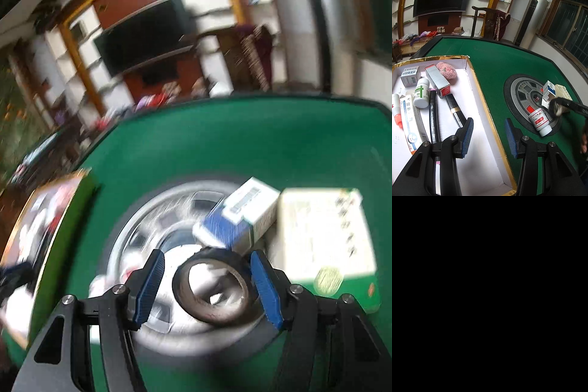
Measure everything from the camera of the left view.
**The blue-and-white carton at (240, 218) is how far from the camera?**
approximately 0.143 m

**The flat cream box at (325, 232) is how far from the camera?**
approximately 0.105 m

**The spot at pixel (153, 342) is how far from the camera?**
approximately 0.124 m

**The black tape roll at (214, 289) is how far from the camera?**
approximately 0.144 m

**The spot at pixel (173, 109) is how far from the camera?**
approximately 0.494 m

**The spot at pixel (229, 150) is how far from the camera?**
approximately 0.274 m

